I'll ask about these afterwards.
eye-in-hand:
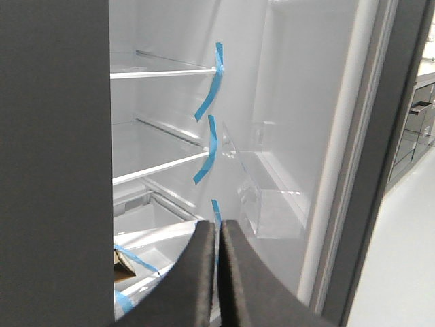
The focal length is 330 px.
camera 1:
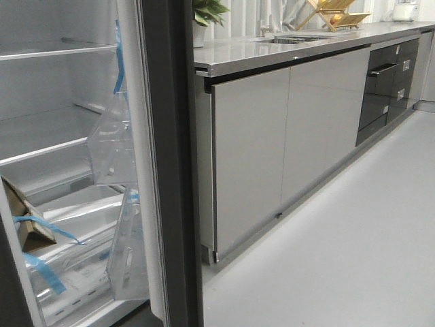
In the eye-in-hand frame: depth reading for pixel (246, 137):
65 centimetres
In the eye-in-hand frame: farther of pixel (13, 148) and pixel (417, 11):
pixel (417, 11)
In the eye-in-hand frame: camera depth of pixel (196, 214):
81 centimetres
